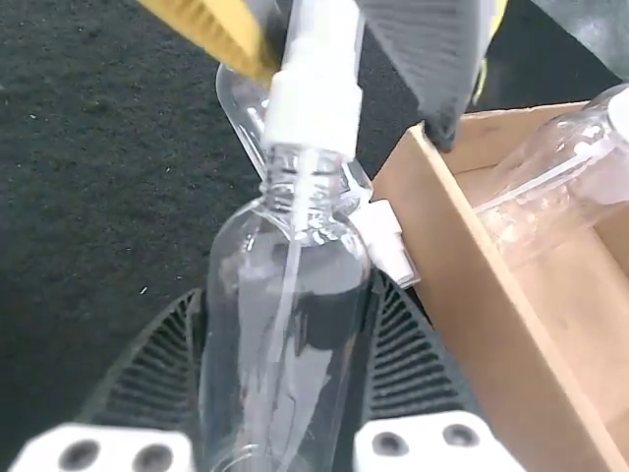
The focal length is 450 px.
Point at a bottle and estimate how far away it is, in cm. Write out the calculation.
Pixel: (564, 179)
Endpoints: (539, 129), (594, 224)
Size in pixels = √((594 − 539)² + (224 − 129)²) = 110 px
Actual size ≈ 4.4 cm
Distance from the camera = focal length × actual size ÷ size in pixels = 450 × 4.4 ÷ 110 = 18.0 cm
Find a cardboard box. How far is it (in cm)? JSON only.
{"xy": [536, 333], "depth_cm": 15.7}
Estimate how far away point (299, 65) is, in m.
0.103
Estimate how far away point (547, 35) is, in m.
0.369
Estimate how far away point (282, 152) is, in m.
0.104
